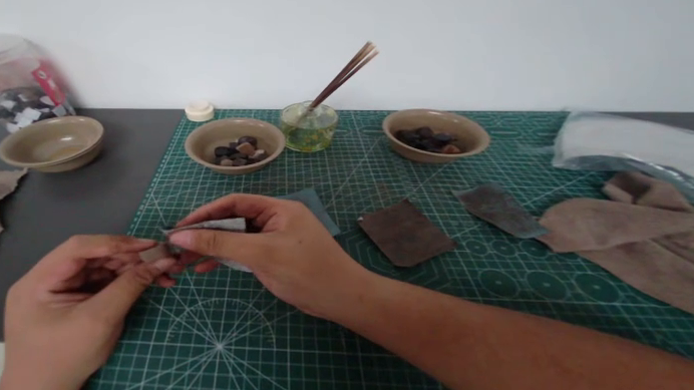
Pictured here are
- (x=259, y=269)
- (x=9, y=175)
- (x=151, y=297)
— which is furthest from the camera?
(x=9, y=175)

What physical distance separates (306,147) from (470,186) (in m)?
0.187

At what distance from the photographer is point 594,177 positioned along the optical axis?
1.459 ft

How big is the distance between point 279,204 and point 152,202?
0.581ft

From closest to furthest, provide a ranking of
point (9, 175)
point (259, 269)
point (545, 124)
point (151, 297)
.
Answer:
point (259, 269) → point (151, 297) → point (9, 175) → point (545, 124)

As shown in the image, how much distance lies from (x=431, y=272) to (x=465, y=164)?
19.2 centimetres

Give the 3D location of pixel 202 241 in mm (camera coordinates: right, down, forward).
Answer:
(-92, 41, 190)

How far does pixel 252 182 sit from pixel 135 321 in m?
0.198

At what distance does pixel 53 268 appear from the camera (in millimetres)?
151

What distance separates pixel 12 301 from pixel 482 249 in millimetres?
358

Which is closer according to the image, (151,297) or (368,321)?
(368,321)

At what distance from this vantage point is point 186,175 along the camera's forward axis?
13.14 inches

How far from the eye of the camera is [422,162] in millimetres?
410

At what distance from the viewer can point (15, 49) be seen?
0.823 ft

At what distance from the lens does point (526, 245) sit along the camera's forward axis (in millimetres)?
349

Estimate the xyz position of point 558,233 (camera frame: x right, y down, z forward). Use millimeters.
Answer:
(174, 39, 348)

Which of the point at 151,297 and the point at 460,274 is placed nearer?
the point at 151,297

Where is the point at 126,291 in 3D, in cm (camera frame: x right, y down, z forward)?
(-13.7, 8.2, 17.8)

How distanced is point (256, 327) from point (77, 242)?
15.6 cm

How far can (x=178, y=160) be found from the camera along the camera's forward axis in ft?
1.136

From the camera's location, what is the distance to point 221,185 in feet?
1.097

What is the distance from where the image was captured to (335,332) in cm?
26.1

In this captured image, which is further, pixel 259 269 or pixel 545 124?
pixel 545 124
